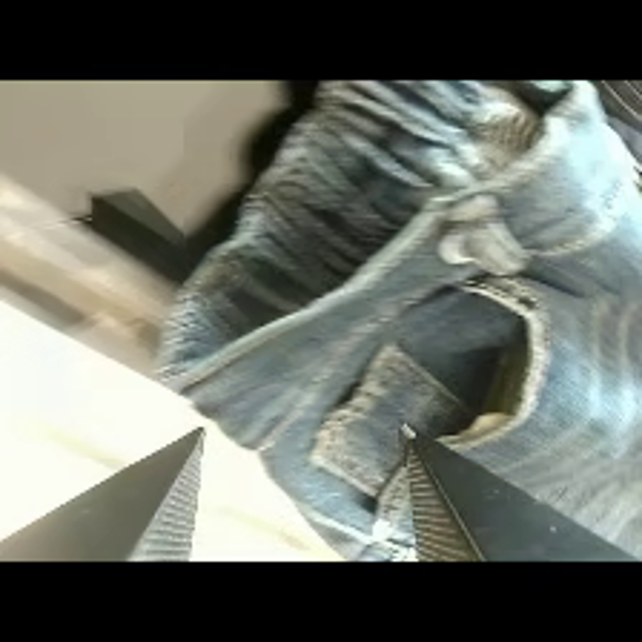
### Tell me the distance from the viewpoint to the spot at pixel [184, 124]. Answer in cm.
Around 20.3 centimetres.

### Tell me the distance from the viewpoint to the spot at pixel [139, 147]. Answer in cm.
Around 20.0 centimetres.

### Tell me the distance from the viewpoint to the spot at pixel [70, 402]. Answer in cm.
Around 21.6 centimetres.

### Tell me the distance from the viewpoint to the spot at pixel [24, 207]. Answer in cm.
Around 19.3 centimetres.

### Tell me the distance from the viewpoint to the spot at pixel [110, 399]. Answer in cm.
Around 22.1 centimetres.

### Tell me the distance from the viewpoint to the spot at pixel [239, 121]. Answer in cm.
Around 20.9 centimetres.

